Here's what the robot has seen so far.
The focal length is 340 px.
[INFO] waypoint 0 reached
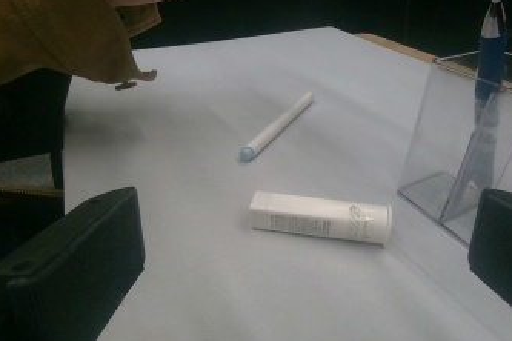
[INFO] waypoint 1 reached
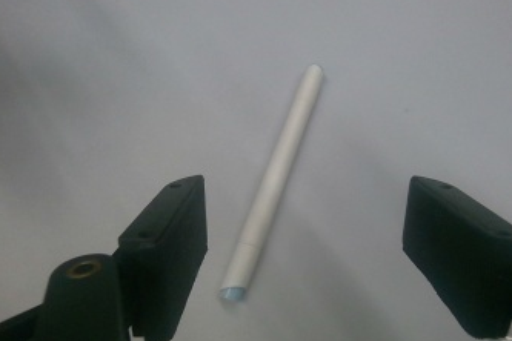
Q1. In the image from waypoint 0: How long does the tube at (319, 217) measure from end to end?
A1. ~0.088 meters.

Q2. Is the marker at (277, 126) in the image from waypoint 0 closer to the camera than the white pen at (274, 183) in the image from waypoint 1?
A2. No.

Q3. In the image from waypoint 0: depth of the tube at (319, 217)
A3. ~0.208 meters.

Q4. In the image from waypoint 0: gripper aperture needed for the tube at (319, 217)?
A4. ~0.025 meters.

